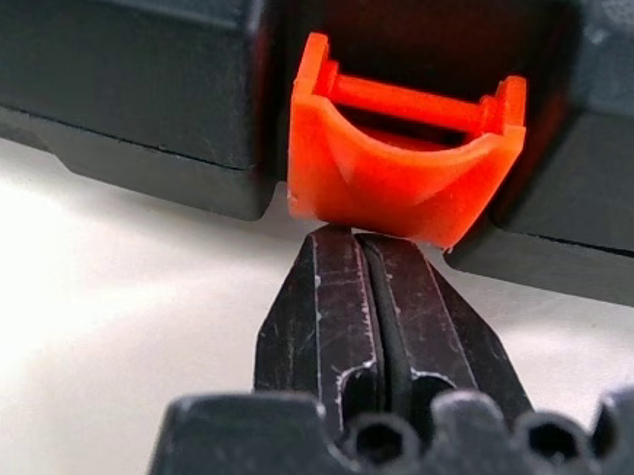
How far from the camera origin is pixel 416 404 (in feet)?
0.200

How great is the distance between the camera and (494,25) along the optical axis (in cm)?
5.9

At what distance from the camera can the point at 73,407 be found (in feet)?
0.317

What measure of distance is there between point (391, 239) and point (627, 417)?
1.52 inches

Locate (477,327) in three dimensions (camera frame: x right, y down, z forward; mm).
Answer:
(18, 10, 66)

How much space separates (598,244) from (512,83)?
27mm

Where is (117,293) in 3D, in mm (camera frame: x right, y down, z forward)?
(-36, 10, 103)

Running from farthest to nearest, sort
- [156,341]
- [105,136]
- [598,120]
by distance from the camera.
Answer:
[156,341]
[105,136]
[598,120]

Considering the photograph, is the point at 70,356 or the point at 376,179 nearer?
the point at 376,179

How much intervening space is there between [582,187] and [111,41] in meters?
0.055

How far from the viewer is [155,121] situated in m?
0.071

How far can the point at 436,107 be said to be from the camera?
64 mm

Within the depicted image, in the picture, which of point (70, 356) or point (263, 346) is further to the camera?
point (70, 356)

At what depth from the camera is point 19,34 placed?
0.063 metres

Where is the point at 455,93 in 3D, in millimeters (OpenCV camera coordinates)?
(16, -17, 66)

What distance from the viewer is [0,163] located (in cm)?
11.2

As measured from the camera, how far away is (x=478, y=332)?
2.56 inches

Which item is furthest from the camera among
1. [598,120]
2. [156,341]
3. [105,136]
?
[156,341]

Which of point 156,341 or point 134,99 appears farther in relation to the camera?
point 156,341

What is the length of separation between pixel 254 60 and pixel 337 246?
0.028m

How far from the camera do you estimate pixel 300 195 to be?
3.01 inches

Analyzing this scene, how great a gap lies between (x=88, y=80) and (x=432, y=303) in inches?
1.92

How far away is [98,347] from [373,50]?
70 millimetres
